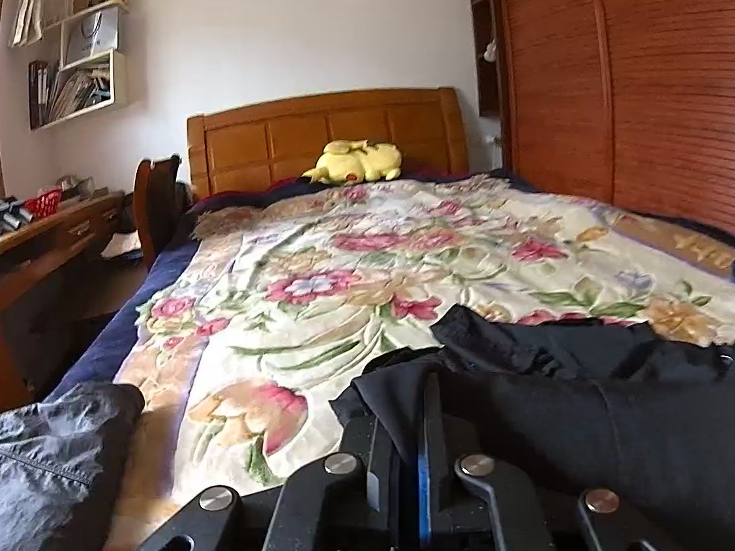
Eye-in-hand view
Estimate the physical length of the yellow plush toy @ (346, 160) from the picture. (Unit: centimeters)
About 38.1 cm
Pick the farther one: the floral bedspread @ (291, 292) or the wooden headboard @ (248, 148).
The wooden headboard
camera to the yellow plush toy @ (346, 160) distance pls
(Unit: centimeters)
About 171.7 cm
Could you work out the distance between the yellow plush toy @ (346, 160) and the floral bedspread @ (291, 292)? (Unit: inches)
About 42.8 in
